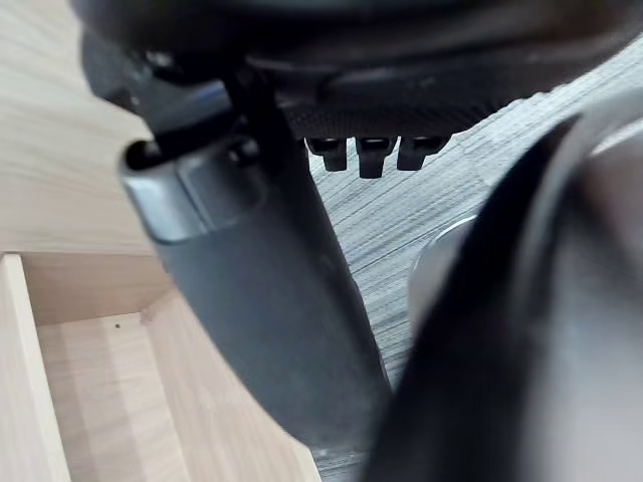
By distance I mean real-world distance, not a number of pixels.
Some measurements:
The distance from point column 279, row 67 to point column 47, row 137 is 434 mm.
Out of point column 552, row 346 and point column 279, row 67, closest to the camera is point column 279, row 67.
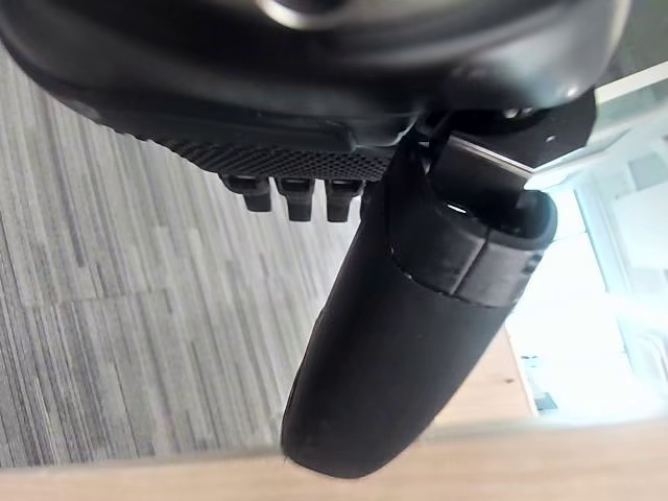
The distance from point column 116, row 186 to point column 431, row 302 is 924 mm.
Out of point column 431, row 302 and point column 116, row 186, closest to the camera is point column 431, row 302.
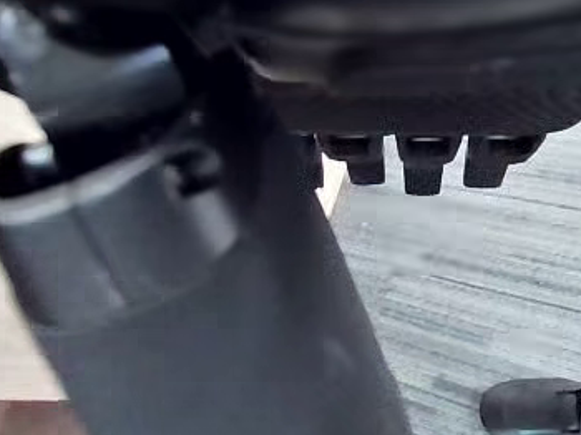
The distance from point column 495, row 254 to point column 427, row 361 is 155 mm.
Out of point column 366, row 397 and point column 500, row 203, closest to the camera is point column 366, row 397.
